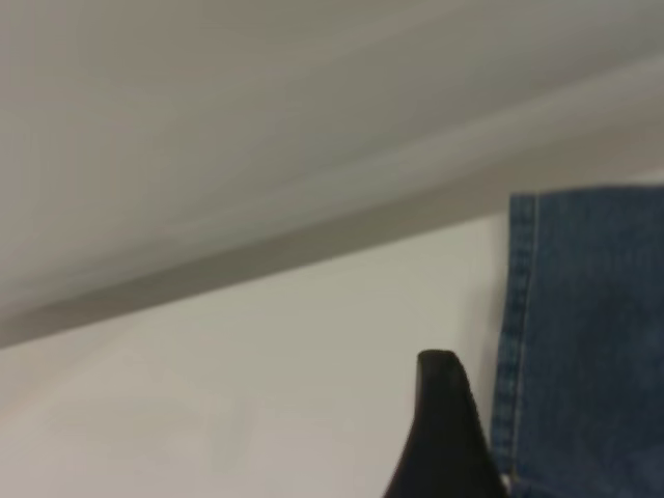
Checking: how far is the pants at pixel (592,342) from my camera right now?
a: 187 millimeters
b: 405 millimeters

b

I'd like the distance from the camera to pixel (619,130).
a: 441 millimeters
b: 1950 millimeters
c: 928 millimeters

a

Estimate the camera's range to pixel (91,471).
a: 320 millimeters
b: 509 millimeters
c: 201 millimeters

b

Quick check: how far is pixel (291,387) from the pants at pixel (592,342)?
a: 456 millimeters
b: 212 millimeters
c: 99 millimeters
d: 46 millimeters

b

Pixel (291,387) — depth?
a: 146 millimeters
b: 263 millimeters
c: 473 millimeters

c

Depth comparison between pixel (631,222) and pixel (205,238): which is farther?
a: pixel (631,222)
b: pixel (205,238)

b

How far is it from pixel (205,238) over to pixel (306,175)?
a: 108 millimeters
b: 74 millimeters

a

How far does pixel (286,419) lie from the point of view of this shot?
a: 257 millimeters
b: 470 millimeters

b

